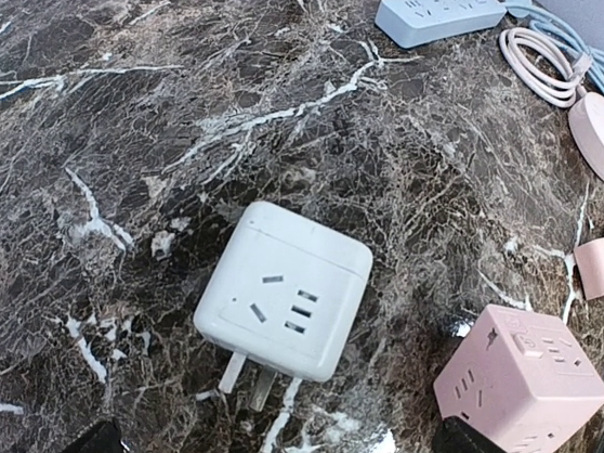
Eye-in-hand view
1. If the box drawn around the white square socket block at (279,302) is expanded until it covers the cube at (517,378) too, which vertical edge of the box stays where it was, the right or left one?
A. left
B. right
A. left
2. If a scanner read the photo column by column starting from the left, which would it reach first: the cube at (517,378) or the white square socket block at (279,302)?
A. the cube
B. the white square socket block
B. the white square socket block
